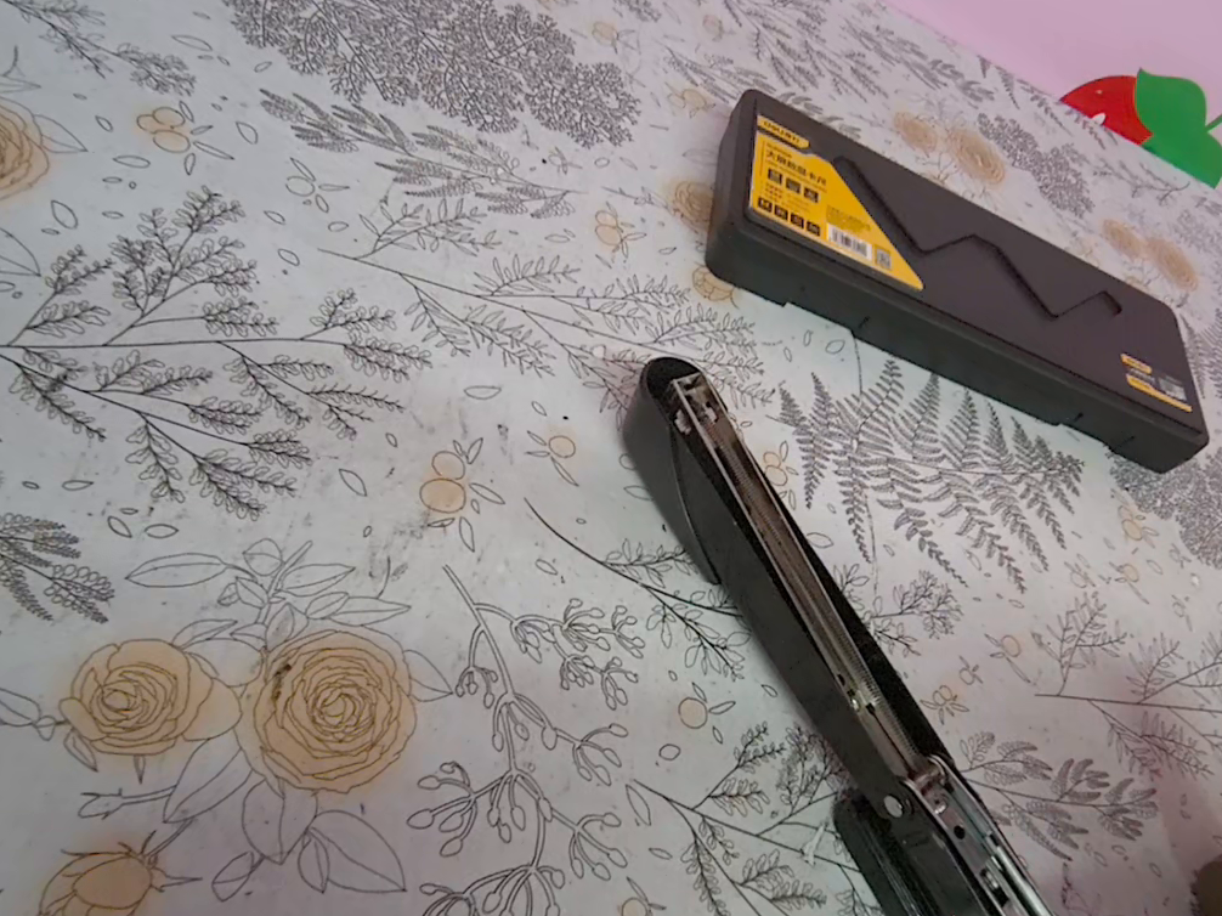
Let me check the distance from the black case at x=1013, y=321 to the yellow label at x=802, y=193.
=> Looks like 4.2 inches.
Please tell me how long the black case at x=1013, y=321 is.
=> Roughly 9.8 inches.
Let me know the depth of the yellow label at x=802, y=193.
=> 13.0 inches.
